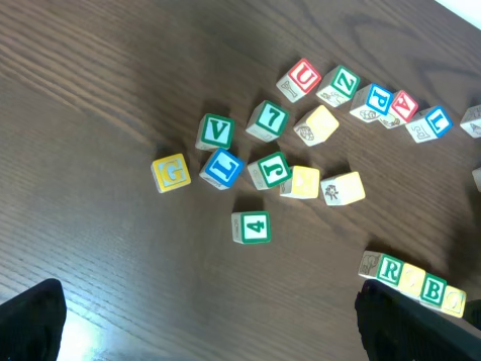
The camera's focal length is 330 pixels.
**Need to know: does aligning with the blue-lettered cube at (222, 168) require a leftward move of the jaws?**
Nope.

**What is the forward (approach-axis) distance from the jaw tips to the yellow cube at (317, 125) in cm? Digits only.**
27.0

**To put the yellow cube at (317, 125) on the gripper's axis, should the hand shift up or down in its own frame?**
down

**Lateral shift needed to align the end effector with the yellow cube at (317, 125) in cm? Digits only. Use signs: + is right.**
11.6

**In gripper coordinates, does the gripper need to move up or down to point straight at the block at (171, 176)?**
down

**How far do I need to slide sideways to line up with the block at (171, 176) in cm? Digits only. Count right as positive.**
-3.5

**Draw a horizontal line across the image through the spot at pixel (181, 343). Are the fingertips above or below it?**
Above.

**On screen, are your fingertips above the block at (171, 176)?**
Nope.

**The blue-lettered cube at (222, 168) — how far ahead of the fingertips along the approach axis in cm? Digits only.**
22.4

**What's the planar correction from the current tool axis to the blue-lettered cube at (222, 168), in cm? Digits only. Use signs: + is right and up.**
[1.4, -5.7]

